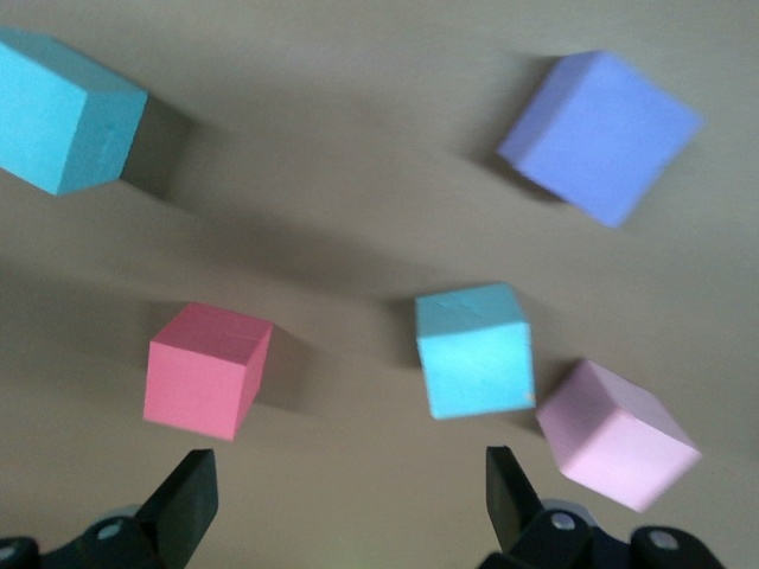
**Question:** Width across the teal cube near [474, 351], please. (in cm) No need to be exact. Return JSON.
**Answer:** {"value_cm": 6}

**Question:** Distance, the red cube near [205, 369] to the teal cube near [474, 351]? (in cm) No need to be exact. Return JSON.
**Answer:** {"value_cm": 16}

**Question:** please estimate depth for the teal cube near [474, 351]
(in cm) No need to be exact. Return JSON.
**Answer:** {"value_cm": 26}

